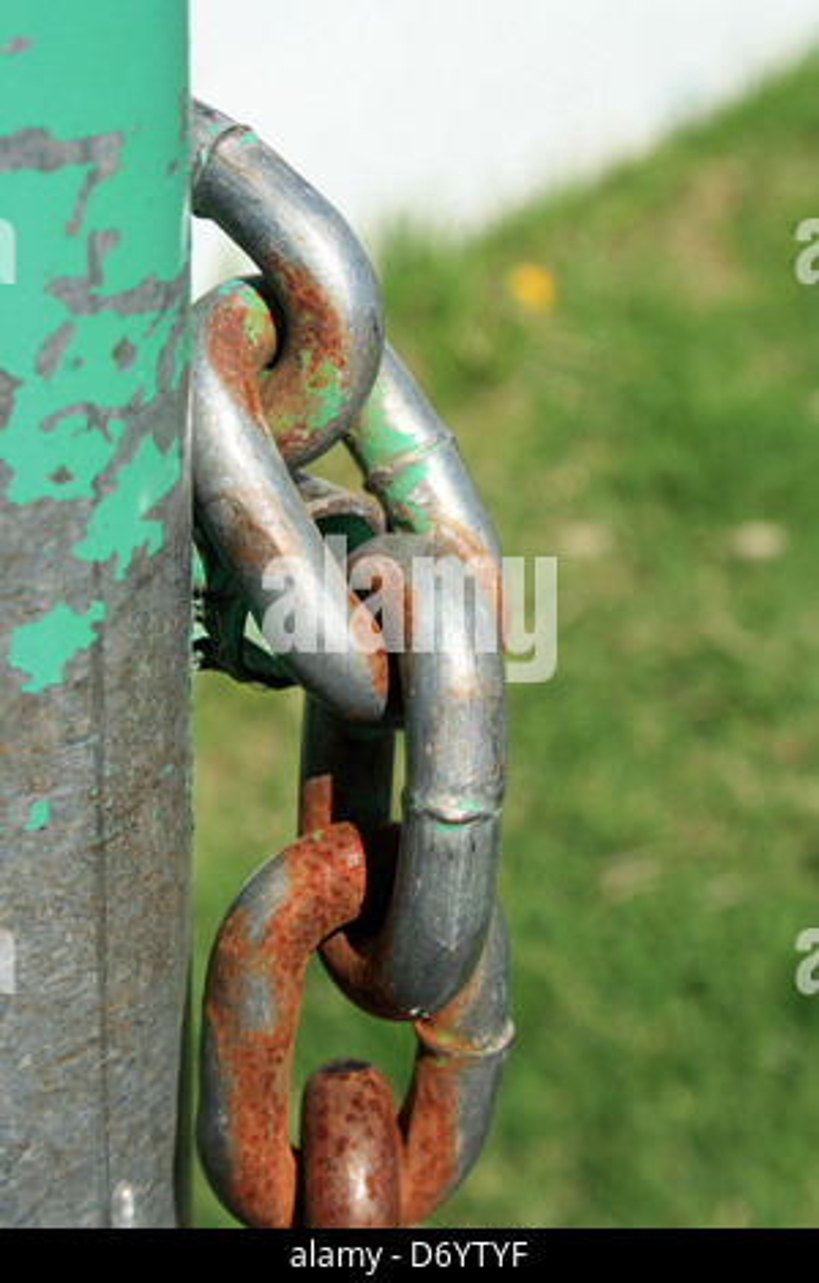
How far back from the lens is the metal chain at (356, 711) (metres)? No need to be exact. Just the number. 0.41
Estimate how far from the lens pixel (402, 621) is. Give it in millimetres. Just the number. 411
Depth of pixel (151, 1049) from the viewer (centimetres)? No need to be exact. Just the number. 42
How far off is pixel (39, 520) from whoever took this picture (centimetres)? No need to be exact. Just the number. 37
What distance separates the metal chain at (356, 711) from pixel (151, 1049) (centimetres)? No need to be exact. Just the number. 6
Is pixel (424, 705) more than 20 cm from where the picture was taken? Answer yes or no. Yes.
